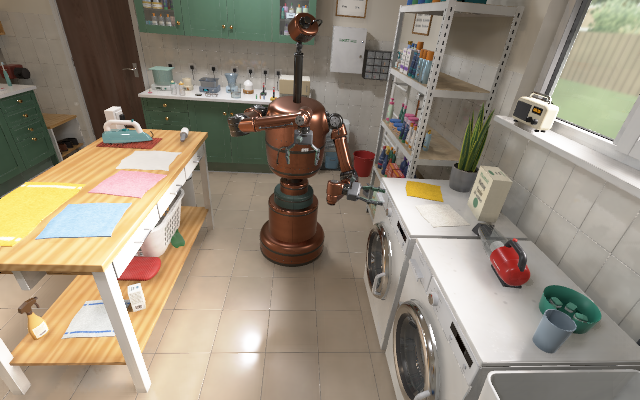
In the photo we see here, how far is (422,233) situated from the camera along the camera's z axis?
146.3 centimetres

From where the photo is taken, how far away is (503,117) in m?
1.720

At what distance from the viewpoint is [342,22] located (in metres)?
3.510

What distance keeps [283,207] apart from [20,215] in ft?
4.540

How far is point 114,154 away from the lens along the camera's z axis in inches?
76.72

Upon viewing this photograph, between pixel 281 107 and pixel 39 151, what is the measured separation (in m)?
3.059

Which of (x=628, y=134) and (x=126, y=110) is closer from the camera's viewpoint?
(x=628, y=134)

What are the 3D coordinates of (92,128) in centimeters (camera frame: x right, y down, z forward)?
(-281.5, -88.5, 393.1)

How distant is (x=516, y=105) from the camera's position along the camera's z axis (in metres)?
1.624

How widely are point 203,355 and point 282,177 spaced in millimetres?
1160

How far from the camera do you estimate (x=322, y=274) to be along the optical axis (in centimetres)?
239.9

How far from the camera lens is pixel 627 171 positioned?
113.3cm

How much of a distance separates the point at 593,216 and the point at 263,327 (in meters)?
1.738

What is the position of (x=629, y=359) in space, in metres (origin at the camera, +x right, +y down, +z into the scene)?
(0.935, 0.482, 0.959)

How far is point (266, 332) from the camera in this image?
1928 mm

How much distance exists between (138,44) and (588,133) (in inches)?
159.96

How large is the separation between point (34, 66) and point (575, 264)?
512.0 cm

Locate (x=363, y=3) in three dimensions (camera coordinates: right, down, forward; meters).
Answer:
(0.469, -2.118, 3.425)

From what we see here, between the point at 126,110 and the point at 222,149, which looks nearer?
the point at 222,149

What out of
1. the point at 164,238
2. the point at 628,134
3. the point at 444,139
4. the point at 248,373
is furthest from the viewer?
the point at 444,139

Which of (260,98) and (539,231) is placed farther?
(260,98)

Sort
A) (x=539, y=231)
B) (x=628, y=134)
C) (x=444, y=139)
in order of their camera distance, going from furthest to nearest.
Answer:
(x=444, y=139) > (x=539, y=231) > (x=628, y=134)

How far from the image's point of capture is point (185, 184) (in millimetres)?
2821
